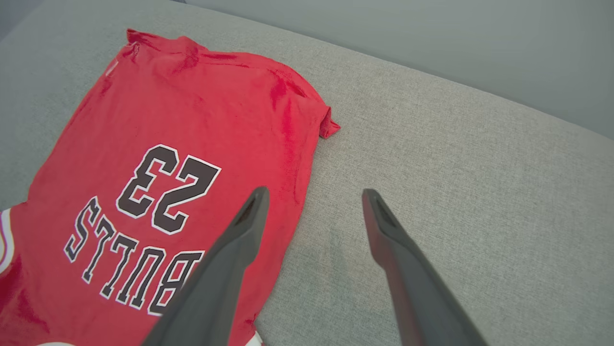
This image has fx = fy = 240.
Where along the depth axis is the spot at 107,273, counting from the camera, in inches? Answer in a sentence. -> Relative to the camera, the spot at 107,273 sits at a depth of 8.4 in.
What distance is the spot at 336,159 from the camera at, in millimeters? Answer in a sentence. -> Seen from the camera, the spot at 336,159 lies at a depth of 236 mm.
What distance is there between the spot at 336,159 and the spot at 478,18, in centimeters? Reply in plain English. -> Straight-line distance, the spot at 336,159 to the spot at 478,18: 24.9 cm.
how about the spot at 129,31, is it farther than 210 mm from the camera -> Yep
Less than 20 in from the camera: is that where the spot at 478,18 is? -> Yep
